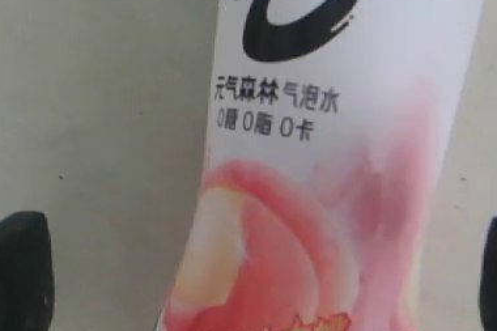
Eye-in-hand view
[request] How far does the pink-labelled bottle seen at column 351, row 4 sit to either side of the jaws (cm)?
[reply] 1.9 centimetres to the right.
[request] Is the pink-labelled bottle still farther away than 1 centimetre along the line the tool tip is pointing? Answer yes or no.
[reply] Yes.
[request] How much up or down, in tool terms, separates the jaws' aim from the pink-labelled bottle (cm)?
[reply] 3.9 centimetres up.
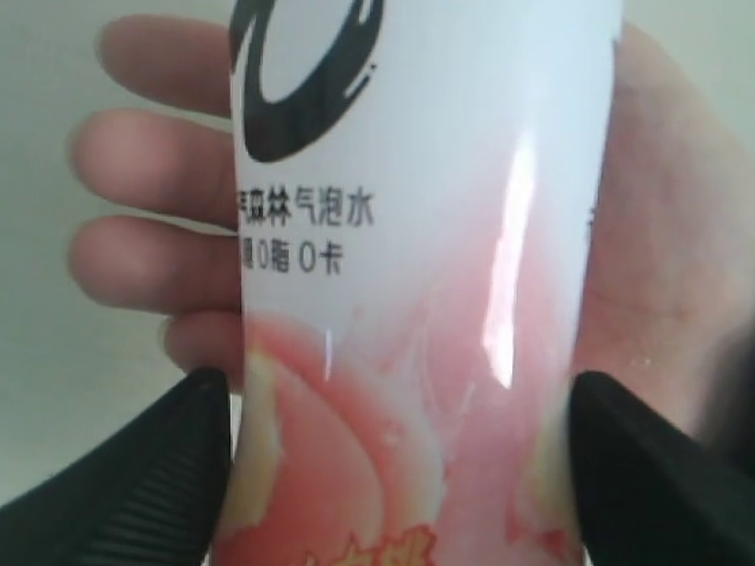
[request] How far does the pink-labelled bottle sit to either side of the jaws (cm)?
[reply] 0.3 centimetres to the right.
[request] How much up or down, in tool terms, separates the jaws' aim from the pink-labelled bottle (cm)?
[reply] 6.0 centimetres up.
